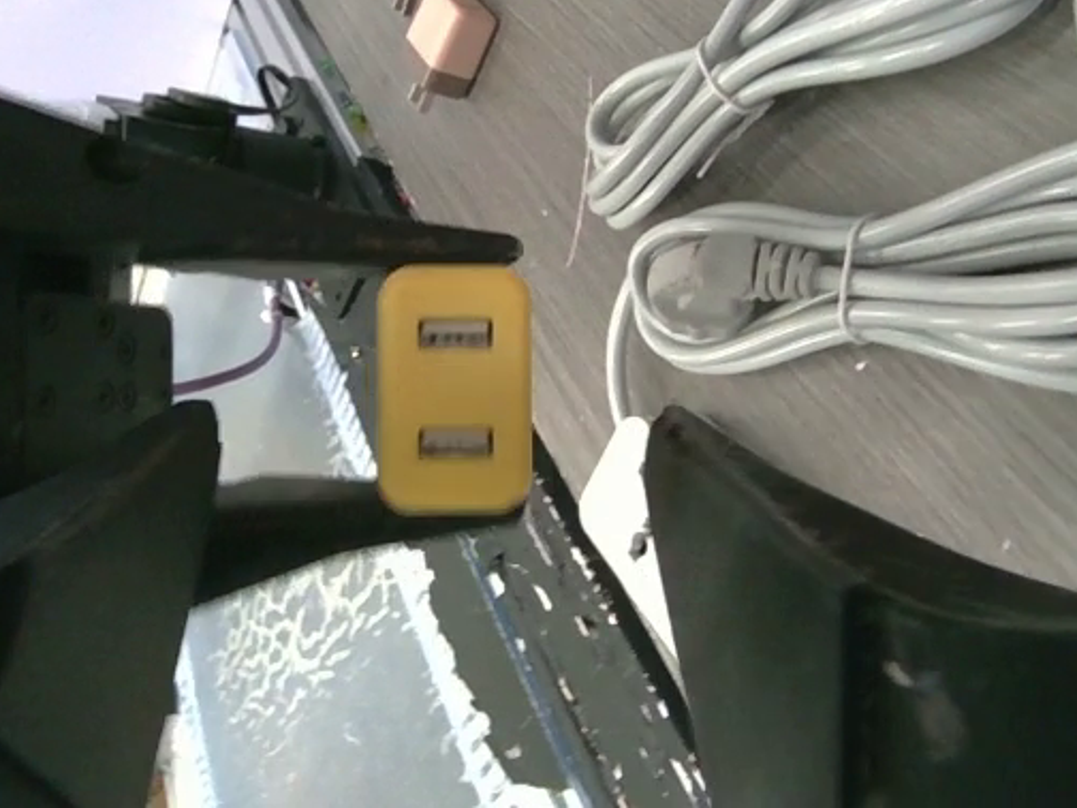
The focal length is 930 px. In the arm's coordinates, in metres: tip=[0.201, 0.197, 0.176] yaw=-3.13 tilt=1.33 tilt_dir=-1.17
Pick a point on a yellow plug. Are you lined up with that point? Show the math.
Yellow plug: pixel (451, 306)
Where the gripper would land, going straight down: (425, 418)
Error right in the image ≈ 0.004 m
Error up in the image ≈ 0.018 m
Image right, in the arm's axes = (cos(yaw), sin(yaw)) = (cos(-3.13), sin(-3.13)) = (-1.000, -0.012)
Image up, in the arm's axes = (-sin(yaw), cos(yaw)) = (0.012, -1.000)
Move = error right · image right + error up · image up = 0.004 · (-1.000, -0.012) + 0.018 · (0.012, -1.000) = (-0.004, -0.018) m
New position = tip + move = (0.201, 0.197) + (-0.004, -0.018) = (0.197, 0.179) m
Distance to move = √((-0.004)² + (-0.018)²) = 0.018 m
Lined up (within 0.02 m)? 0.018 < 0.02, so yes
